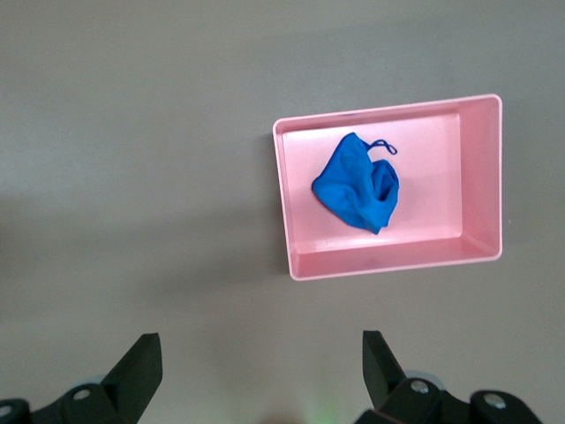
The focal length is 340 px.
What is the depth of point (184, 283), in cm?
62.8
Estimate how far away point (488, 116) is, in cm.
49.6
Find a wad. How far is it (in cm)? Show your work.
Pixel: (357, 192)
Opposite edges: (340, 218), (389, 145)
Span in the image = sqrt((389 - 340)^2 + (218 - 145)^2) = 88 px
Actual span ≈ 15.1 cm
Distance = focal length * actual span / span in the image = 340 * 15.1 / 88 = 58.3 cm
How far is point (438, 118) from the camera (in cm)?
57.1
